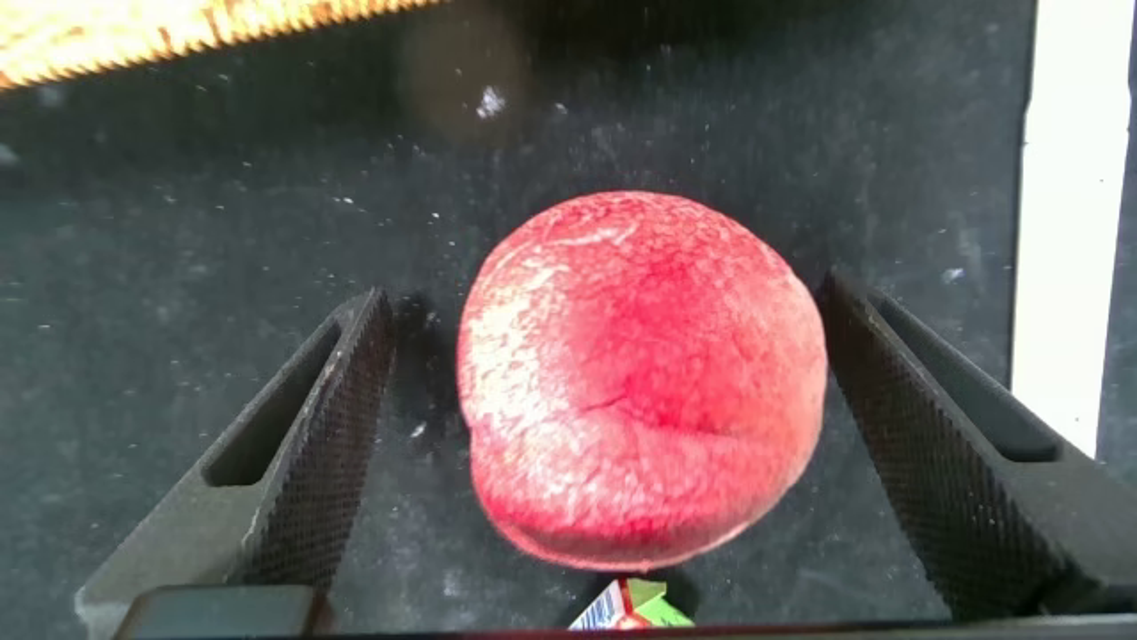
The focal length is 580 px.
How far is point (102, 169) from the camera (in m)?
0.123
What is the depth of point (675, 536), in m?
0.079
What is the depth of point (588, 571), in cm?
16.0
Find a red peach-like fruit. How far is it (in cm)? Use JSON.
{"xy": [642, 372], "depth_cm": 7.7}
